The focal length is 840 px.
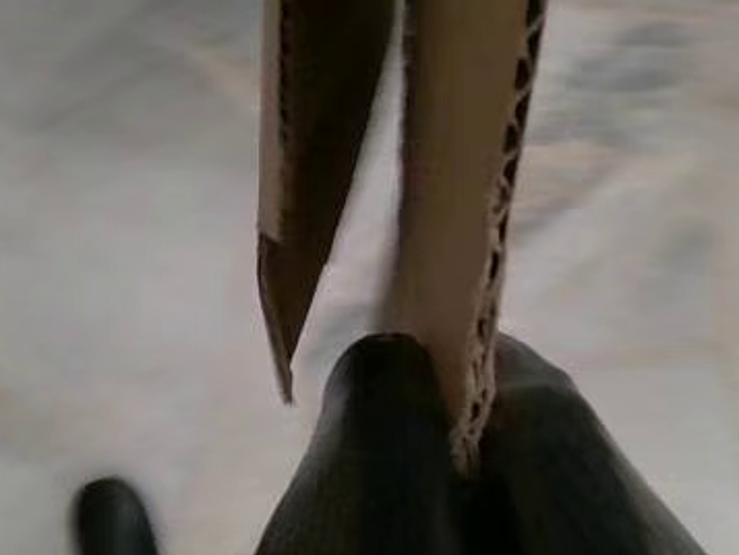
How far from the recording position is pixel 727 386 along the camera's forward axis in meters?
0.619

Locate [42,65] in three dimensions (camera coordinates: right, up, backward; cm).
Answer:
(-31.1, 20.1, -78.1)

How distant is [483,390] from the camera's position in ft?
0.228

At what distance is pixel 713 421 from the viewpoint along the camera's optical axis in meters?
0.618

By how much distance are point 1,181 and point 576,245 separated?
0.519 metres

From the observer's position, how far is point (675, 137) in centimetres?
64.3

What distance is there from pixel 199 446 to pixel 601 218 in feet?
1.184

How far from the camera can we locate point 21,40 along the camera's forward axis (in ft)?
2.584

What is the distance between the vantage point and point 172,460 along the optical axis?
0.669m

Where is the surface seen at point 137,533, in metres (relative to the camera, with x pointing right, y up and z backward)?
(-0.184, -0.204, -0.647)

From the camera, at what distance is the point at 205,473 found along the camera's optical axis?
66.2 cm

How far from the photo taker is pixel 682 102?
0.646 meters

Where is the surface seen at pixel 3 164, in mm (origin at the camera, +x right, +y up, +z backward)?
(-344, 105, -767)

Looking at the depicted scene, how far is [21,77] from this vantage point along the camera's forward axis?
2.562 ft
